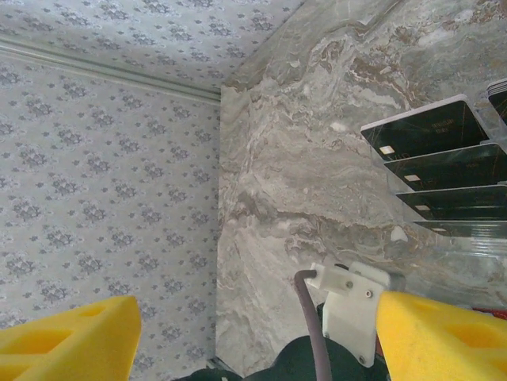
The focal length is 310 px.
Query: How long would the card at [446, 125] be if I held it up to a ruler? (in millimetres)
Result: 84 mm
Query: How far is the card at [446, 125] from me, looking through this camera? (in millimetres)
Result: 217 mm
